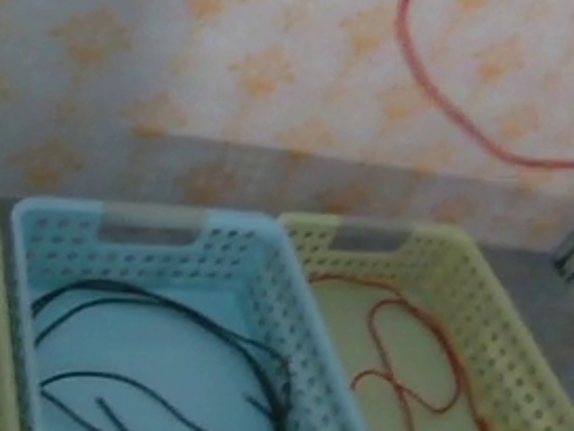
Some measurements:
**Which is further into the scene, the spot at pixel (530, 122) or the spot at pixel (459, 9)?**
spot at pixel (530, 122)

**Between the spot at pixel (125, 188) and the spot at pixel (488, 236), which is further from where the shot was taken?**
spot at pixel (488, 236)

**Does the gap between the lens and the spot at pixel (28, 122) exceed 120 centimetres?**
no

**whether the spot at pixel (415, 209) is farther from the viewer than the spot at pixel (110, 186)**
yes

